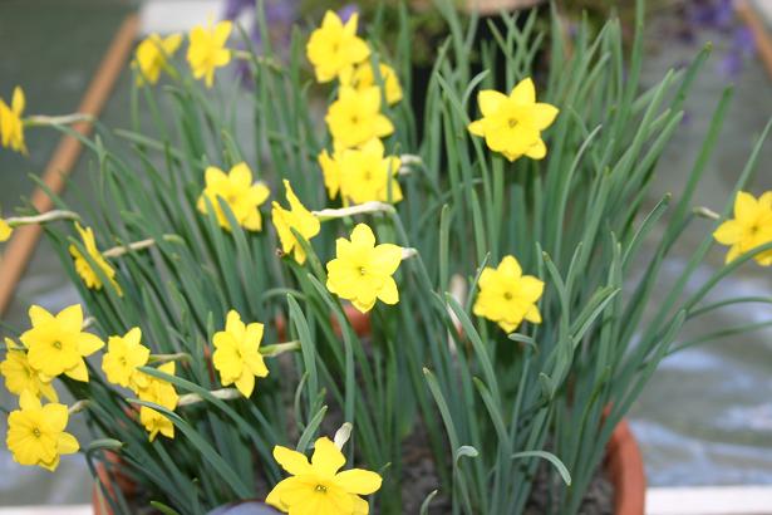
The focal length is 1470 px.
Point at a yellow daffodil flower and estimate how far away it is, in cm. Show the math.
Location: (514, 121)
Endpoints: (477, 101), (546, 147)
Size in pixels = √((546 − 477)² + (147 − 101)²) = 83 px
Actual size ≈ 3.2 cm
Depth = focal length × actual size / size in pixels = 1470 × 3.2 / 83 = 56.7 cm
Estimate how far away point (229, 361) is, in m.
0.535
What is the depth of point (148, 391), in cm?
54.9
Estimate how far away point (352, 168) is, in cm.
58.7
